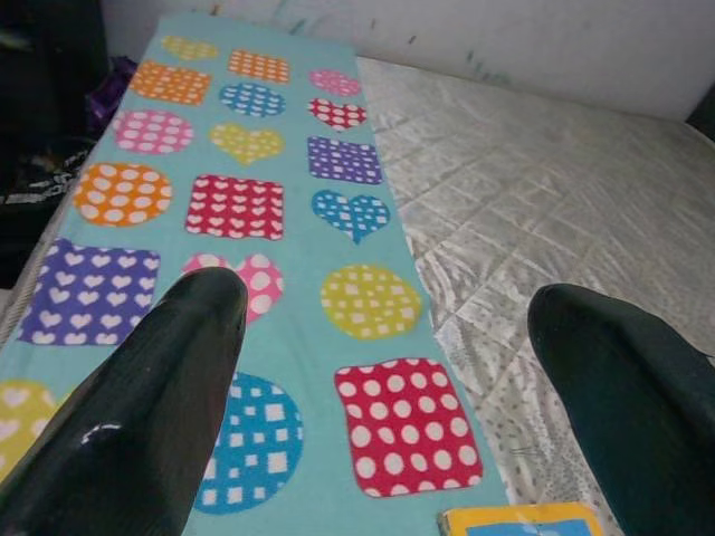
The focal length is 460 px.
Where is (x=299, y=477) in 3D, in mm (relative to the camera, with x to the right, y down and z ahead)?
(-60, 186, 409)

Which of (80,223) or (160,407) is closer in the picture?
(160,407)

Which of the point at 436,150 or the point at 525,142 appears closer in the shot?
the point at 436,150

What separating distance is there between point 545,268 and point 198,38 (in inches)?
34.63

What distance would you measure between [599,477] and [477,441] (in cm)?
43.3

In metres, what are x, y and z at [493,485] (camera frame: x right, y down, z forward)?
(0.125, 0.213, 0.453)

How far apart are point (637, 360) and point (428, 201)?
2.456 ft

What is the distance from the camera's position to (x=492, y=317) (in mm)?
628

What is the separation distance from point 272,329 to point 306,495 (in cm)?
18.5

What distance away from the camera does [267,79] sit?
0.97 metres

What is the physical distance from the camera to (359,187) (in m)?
0.78

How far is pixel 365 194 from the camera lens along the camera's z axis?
2.518ft

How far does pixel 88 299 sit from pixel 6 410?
0.13 metres

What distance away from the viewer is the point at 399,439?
46.0cm

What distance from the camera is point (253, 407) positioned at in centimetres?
44.7

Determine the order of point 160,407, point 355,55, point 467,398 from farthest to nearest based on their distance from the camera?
1. point 355,55
2. point 467,398
3. point 160,407

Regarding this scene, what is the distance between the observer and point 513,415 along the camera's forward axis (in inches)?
20.58

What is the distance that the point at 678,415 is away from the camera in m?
0.06

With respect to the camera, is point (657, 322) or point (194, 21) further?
point (194, 21)

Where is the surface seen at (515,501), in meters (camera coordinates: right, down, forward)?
(0.145, 0.228, 0.449)

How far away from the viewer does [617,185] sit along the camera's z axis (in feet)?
3.50

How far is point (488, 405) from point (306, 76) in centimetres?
82.7

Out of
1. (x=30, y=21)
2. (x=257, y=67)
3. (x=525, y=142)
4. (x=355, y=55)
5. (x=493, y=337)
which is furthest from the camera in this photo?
(x=355, y=55)
